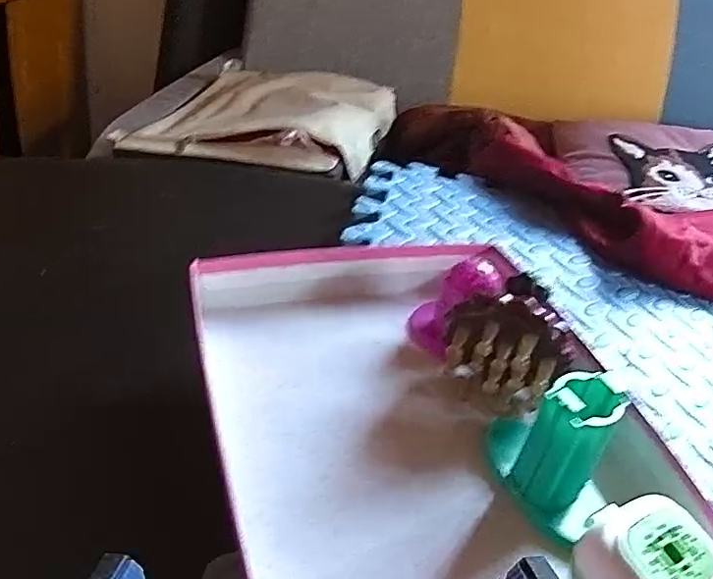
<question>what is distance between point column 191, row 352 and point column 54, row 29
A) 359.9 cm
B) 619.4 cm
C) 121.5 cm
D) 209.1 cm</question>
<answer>C</answer>
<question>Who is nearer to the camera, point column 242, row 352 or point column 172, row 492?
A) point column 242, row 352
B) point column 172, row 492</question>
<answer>B</answer>
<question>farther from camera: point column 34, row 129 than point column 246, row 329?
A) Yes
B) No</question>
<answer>A</answer>
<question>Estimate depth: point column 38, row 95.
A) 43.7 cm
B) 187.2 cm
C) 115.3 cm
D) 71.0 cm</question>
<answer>C</answer>
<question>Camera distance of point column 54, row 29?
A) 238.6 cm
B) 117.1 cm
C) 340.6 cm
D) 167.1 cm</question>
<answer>B</answer>
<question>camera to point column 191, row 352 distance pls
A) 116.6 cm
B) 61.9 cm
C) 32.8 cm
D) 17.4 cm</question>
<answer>C</answer>
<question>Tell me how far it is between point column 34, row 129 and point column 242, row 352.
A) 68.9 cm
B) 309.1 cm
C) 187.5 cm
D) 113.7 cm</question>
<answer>D</answer>
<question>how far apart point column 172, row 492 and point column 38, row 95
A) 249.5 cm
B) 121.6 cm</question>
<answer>B</answer>
